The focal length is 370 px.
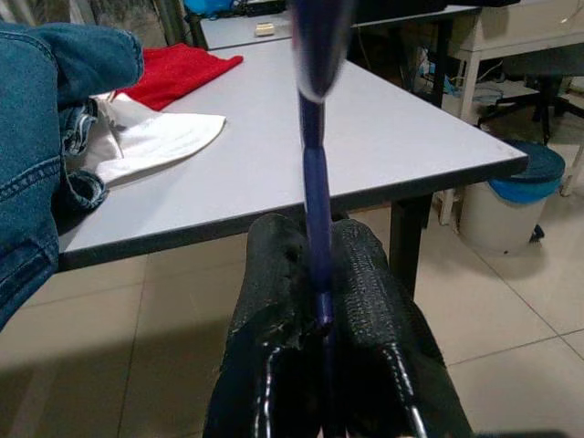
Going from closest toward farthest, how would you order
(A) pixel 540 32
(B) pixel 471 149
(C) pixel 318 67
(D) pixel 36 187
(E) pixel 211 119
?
(C) pixel 318 67 < (D) pixel 36 187 < (B) pixel 471 149 < (E) pixel 211 119 < (A) pixel 540 32

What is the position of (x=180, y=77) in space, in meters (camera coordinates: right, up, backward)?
(-0.173, 0.213, -0.571)

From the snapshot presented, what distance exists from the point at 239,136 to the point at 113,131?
12.7 cm

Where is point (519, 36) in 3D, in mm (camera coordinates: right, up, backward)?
(587, 456, -944)

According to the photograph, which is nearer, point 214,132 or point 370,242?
point 370,242

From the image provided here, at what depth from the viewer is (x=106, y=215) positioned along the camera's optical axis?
0.28 meters

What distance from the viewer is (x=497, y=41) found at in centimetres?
94.4

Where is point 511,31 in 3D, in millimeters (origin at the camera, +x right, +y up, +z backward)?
(560, 466, -934)

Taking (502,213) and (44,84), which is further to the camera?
(502,213)

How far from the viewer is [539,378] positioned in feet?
2.68

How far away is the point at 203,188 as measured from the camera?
11.75 inches

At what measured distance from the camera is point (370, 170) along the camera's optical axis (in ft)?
0.97

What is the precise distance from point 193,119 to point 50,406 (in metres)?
0.84

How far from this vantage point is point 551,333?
0.90 metres

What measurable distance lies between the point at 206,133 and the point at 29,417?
88.2cm

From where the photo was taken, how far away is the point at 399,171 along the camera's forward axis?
28.8 centimetres

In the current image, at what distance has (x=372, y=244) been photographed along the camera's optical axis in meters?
0.07

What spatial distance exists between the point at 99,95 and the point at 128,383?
77.4cm

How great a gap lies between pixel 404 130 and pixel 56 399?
99.7 centimetres

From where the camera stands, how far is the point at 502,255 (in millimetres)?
1117

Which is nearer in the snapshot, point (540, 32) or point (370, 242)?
point (370, 242)

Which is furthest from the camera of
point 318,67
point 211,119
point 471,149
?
point 211,119

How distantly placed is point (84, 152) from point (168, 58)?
0.41 meters
